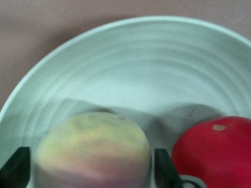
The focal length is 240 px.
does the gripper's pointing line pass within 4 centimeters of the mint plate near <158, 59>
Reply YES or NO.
NO.
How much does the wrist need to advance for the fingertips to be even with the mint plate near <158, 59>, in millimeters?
16 millimeters.
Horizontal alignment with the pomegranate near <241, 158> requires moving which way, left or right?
Right.
